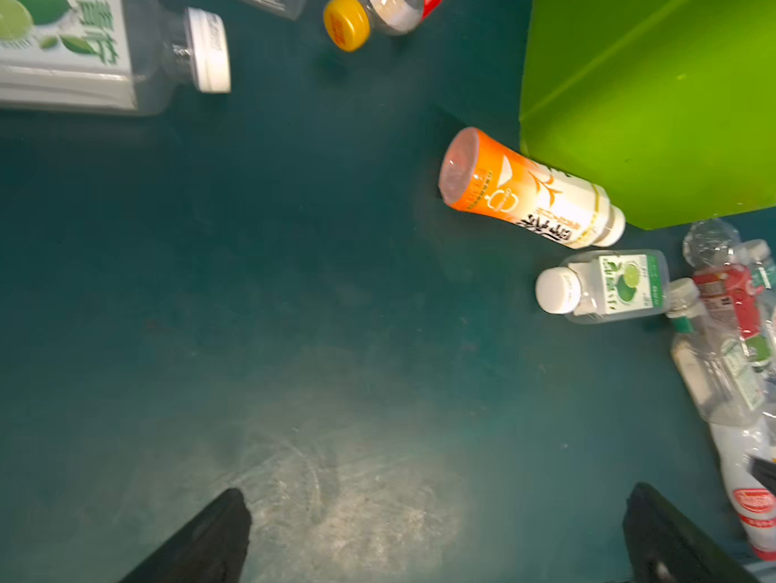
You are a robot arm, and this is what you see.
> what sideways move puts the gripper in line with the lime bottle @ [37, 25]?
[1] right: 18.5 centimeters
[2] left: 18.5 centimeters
[2]
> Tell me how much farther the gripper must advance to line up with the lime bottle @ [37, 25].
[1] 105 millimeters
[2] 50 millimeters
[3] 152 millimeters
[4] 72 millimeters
[3]
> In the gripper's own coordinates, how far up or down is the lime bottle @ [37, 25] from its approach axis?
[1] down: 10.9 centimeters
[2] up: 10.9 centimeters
[2]
